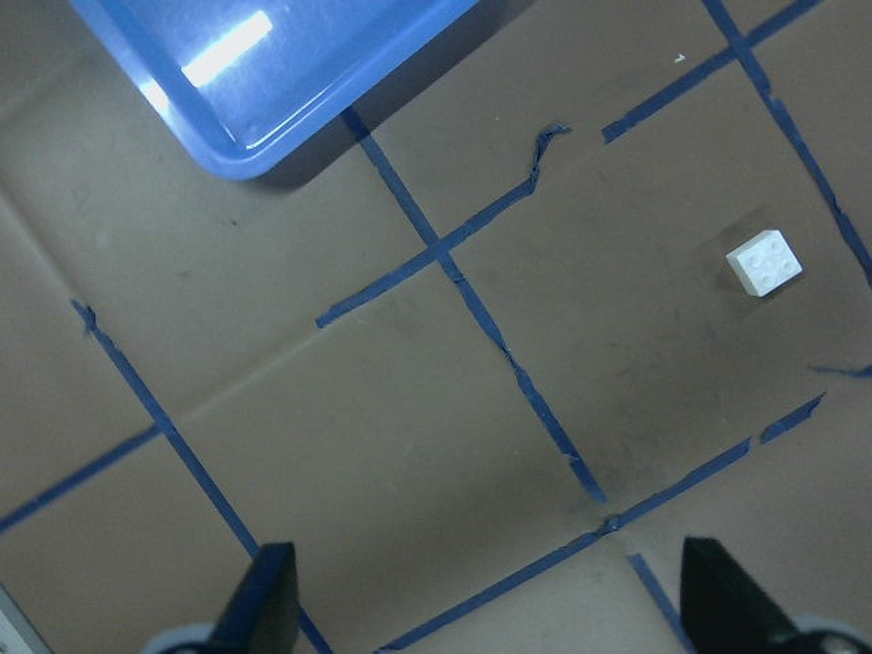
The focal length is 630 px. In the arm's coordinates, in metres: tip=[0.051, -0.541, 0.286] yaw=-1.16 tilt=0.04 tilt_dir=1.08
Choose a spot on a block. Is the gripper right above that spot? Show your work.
Block: at (765, 262)
Going straight down, the gripper lands at: (467, 375)
Gap right in the picture ≈ 0.193 m
Gap up in the picture ≈ 0.076 m
Picture right, in the arm's axes = (cos(yaw), sin(yaw)) = (cos(-1.16), sin(-1.16)) = (0.399, -0.917)
Picture up, in the arm's axes = (-sin(yaw), cos(yaw)) = (0.917, 0.399)
Move = gap right × picture right + gap up × picture up = 0.193 × (0.399, -0.917) + 0.076 × (0.917, 0.399) = (0.147, -0.147) m
New position = tip + move = (0.051, -0.541) + (0.147, -0.147) = (0.198, -0.688) m
Distance to move = √(0.147² + (-0.147)²) = 0.208 m
Lined up (within 0.02 m)? 0.208 ≥ 0.02, so no
